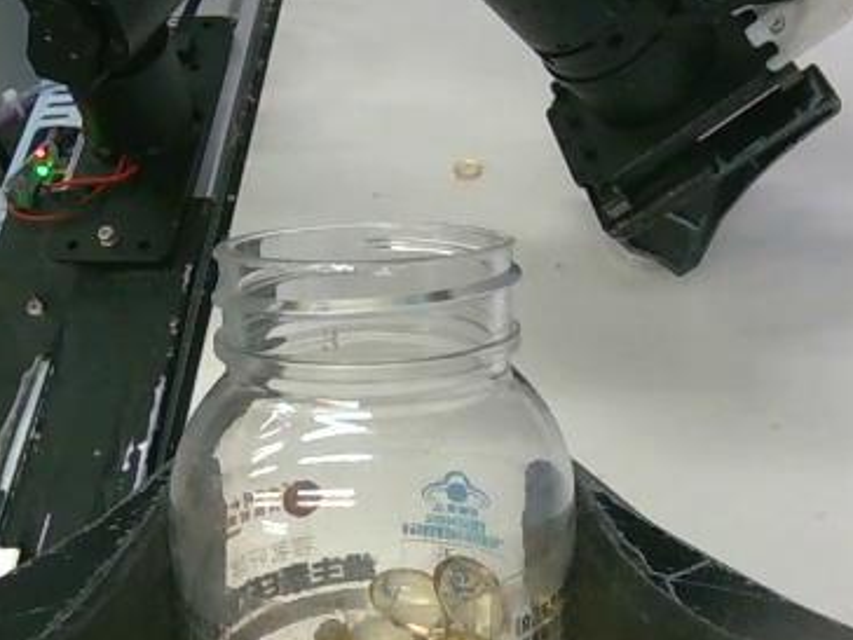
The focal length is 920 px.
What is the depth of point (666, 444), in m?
0.400
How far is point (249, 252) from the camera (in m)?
0.106
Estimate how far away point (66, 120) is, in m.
0.550
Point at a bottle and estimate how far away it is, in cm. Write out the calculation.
Position in the image: (373, 477)
Opposite edges: (176, 574), (568, 574)
Span in the image = 568 − 176 = 392 px
True span ≈ 4.6 cm
Depth = focal length × true span ÷ span in the image = 920 × 4.6 ÷ 392 = 10.8 cm
